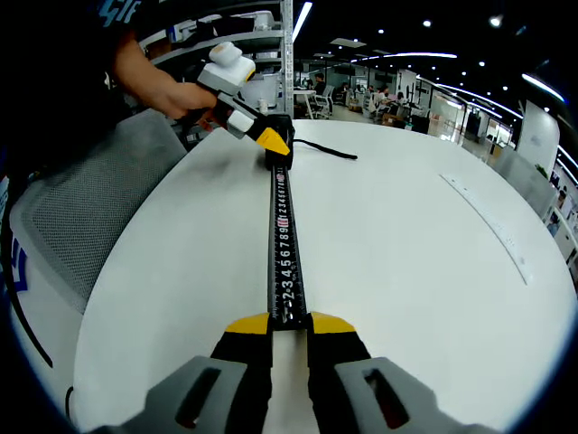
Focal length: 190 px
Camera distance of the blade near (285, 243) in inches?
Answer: 6.5
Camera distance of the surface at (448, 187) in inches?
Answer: 11.0
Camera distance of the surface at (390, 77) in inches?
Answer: 154.9
